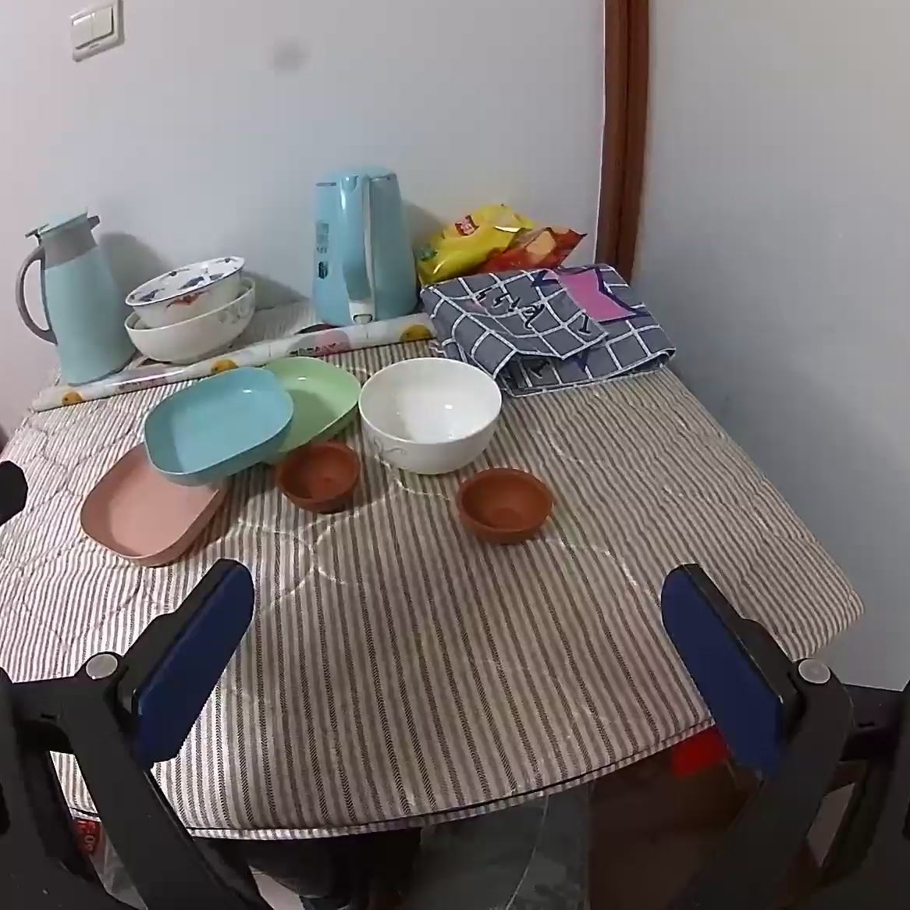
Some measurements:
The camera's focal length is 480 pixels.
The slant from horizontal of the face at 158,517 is 6°.
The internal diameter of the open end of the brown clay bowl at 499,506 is 6 cm.
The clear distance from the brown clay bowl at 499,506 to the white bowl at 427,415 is 1 cm.
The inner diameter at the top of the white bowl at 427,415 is 12 cm.
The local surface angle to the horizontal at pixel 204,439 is 5°.
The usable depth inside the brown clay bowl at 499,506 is 2 cm.
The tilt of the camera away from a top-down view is 47°.
